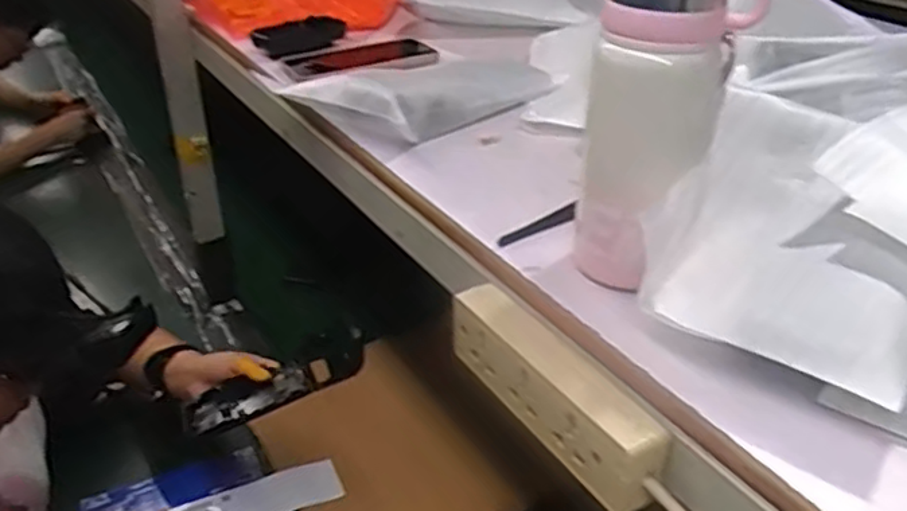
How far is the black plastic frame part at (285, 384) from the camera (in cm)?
90.8
